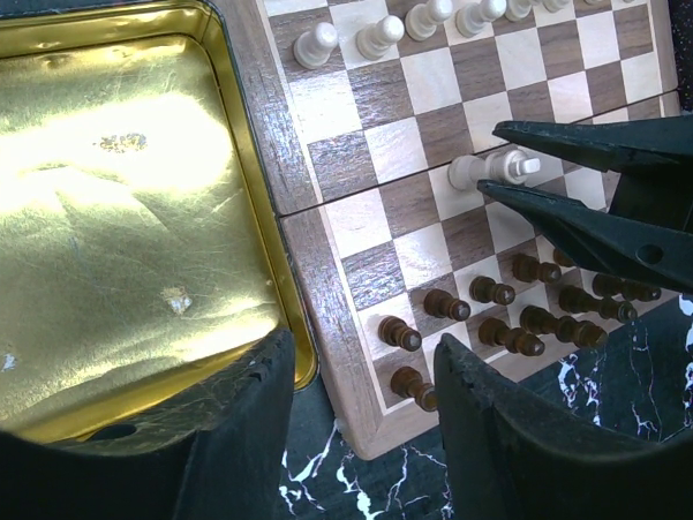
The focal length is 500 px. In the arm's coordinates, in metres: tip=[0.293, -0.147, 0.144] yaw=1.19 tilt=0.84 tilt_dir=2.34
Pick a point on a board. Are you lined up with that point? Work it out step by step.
Board: at (398, 236)
Spot straight below the gripper: (267, 288)
Gap right in the image ≈ 0.065 m
Gap up in the image ≈ 0.026 m
Image right, in the arm's axes = (cos(yaw), sin(yaw)) = (cos(1.19), sin(1.19)) = (0.372, 0.928)
Image up, in the arm's axes = (-sin(yaw), cos(yaw)) = (-0.928, 0.372)
Move = gap right × image right + gap up × image up = 0.065 × (0.372, 0.928) + 0.026 × (-0.928, 0.372) = (0.000, 0.070) m
Target = tip + move = (0.293, -0.147) + (0.000, 0.070) = (0.293, -0.077) m
Distance to move = √(0.000² + 0.070²) = 0.070 m
Lined up (within 0.02 m)? 0.070 ≥ 0.02, so no
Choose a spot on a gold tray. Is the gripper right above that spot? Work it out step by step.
Gold tray: at (92, 279)
Spot straight below the gripper: (267, 288)
Gap right in the image ≈ -0.081 m
Gap up in the image ≈ 0.009 m
Image right, in the arm's axes = (cos(yaw), sin(yaw)) = (cos(1.19), sin(1.19)) = (0.372, 0.928)
Image up, in the arm's axes = (-sin(yaw), cos(yaw)) = (-0.928, 0.372)
Move = gap right × image right + gap up × image up = -0.081 × (0.372, 0.928) + 0.009 × (-0.928, 0.372) = (-0.038, -0.072) m
Target = tip + move = (0.293, -0.147) + (-0.038, -0.072) = (0.255, -0.219) m
Distance to move = √((-0.038)² + (-0.072)²) = 0.081 m
Lined up (within 0.02 m)? 0.081 ≥ 0.02, so no
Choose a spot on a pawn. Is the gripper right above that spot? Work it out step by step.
Pawn: at (381, 35)
Spot straight below the gripper: (267, 288)
Gap right in the image ≈ 0.046 m
Gap up in the image ≈ 0.120 m
Image right, in the arm's axes = (cos(yaw), sin(yaw)) = (cos(1.19), sin(1.19)) = (0.372, 0.928)
Image up, in the arm's axes = (-sin(yaw), cos(yaw)) = (-0.928, 0.372)
Move = gap right × image right + gap up × image up = 0.046 × (0.372, 0.928) + 0.120 × (-0.928, 0.372) = (-0.094, 0.087) m
Target = tip + move = (0.293, -0.147) + (-0.094, 0.087) = (0.199, -0.060) m
Distance to move = √((-0.094)² + 0.087²) = 0.128 m
Lined up (within 0.02 m)? 0.128 ≥ 0.02, so no
